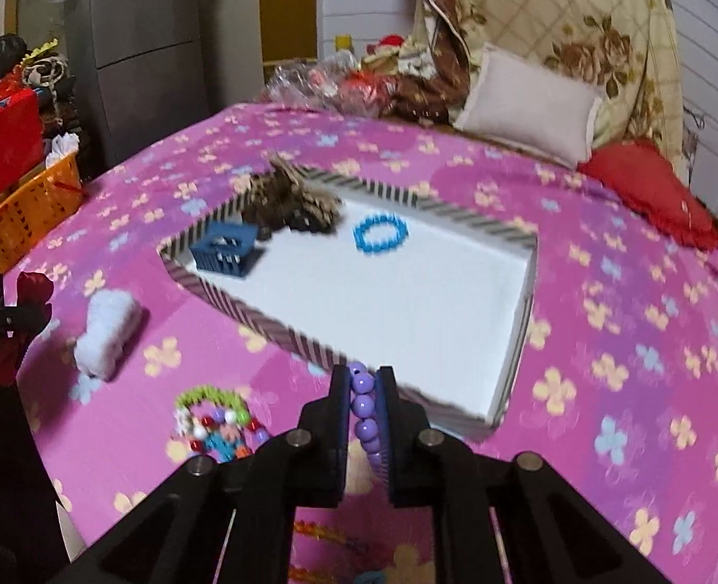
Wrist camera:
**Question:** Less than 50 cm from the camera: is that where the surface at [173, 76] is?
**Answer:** no

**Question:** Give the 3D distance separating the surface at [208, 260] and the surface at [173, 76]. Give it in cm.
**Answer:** 137.1 cm

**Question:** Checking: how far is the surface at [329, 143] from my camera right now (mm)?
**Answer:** 593 mm

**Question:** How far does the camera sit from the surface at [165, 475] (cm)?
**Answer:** 16.4 cm

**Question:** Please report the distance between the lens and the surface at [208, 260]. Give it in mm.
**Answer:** 295 mm

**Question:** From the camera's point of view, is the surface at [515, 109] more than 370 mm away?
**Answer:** yes

